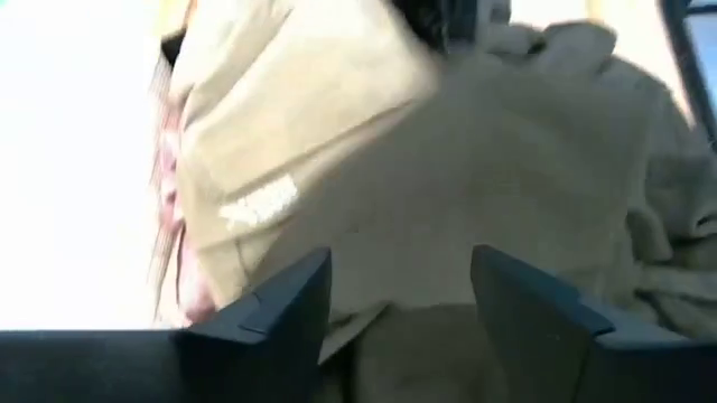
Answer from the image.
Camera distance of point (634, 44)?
40 cm
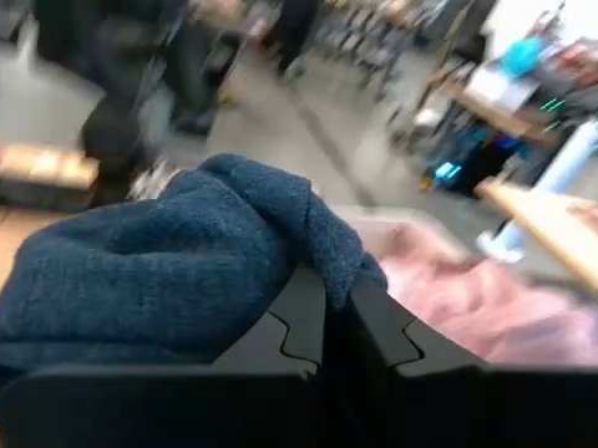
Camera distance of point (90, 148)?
54 cm
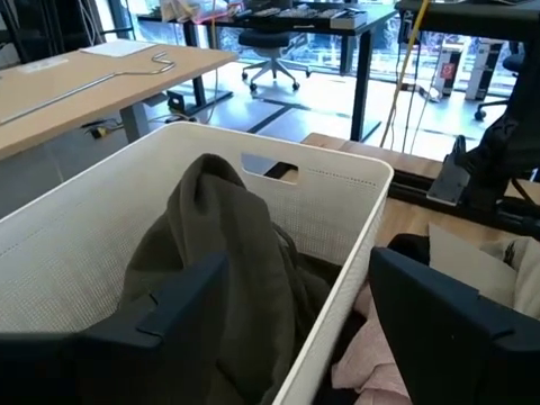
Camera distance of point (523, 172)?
56 cm
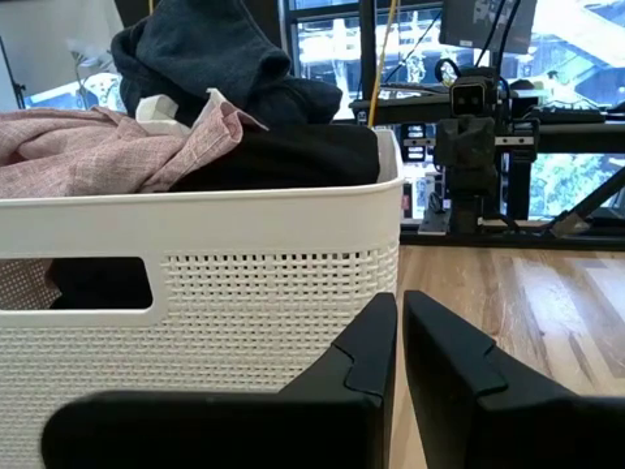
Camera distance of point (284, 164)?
25 cm
